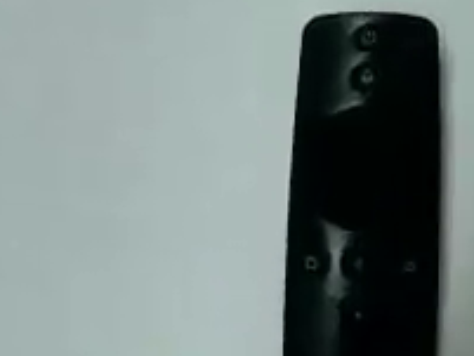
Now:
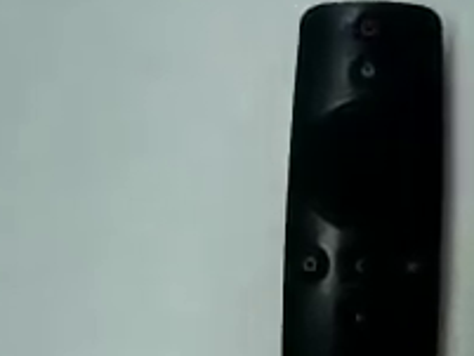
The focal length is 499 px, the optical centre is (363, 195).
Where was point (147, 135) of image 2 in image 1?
out of view
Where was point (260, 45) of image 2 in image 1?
out of view
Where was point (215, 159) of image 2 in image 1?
out of view
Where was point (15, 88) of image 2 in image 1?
out of view
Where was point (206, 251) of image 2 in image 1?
out of view
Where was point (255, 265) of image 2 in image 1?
out of view
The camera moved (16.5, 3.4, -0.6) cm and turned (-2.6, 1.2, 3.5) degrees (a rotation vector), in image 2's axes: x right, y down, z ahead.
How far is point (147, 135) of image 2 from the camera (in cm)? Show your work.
In image 1: out of view, so can't triangulate
Depth ≈ 13.5 cm
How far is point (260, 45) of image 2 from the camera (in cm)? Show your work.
In image 1: out of view, so can't triangulate
Depth ≈ 13.7 cm
